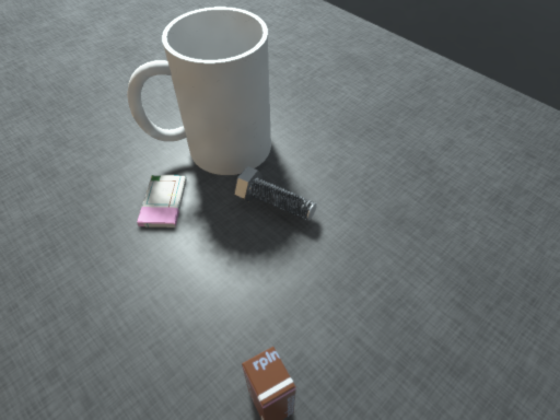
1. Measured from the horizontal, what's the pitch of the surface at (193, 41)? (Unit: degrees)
90°
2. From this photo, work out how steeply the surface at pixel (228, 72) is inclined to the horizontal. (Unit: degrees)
90°
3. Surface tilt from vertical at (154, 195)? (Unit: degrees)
90°
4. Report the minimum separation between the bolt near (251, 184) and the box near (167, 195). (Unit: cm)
4.5 centimeters
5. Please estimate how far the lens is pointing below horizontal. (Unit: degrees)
52°
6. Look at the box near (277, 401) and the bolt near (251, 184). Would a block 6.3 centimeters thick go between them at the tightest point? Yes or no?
yes
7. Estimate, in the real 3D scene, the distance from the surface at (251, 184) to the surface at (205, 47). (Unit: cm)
12.0 centimeters
